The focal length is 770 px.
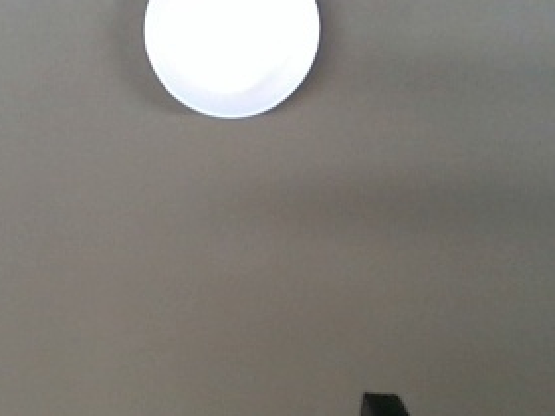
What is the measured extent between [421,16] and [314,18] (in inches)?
3.43

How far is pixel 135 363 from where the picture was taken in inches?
24.37

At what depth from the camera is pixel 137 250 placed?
1.949 feet

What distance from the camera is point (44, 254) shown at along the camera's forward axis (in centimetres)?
58.8

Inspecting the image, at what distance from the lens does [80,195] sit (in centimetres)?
57.8

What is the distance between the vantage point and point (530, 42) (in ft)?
1.899

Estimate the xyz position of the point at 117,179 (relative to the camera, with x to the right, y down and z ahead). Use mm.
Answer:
(-122, -22, 577)

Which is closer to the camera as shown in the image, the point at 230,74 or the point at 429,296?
the point at 230,74

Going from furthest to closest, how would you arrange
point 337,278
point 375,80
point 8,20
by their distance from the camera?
point 337,278 > point 375,80 > point 8,20

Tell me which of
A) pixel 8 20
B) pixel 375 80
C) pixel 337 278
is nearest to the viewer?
pixel 8 20

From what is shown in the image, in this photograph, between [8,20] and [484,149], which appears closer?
[8,20]

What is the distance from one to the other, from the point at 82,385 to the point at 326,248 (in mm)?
226

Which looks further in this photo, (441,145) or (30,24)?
(441,145)

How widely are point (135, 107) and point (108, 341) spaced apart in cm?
19.0

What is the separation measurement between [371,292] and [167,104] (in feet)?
0.711

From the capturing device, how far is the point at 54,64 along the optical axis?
54.9 cm

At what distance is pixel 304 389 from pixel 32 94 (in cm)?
31.7

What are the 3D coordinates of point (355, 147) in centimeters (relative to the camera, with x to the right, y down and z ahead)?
(5.7, -4.6, 58.9)

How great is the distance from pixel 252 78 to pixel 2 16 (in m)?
0.189

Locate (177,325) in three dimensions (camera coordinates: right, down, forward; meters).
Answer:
(-0.081, 0.093, 0.614)

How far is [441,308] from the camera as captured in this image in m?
0.629

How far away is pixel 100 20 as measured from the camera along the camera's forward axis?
54.4cm

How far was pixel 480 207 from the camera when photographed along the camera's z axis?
0.610m
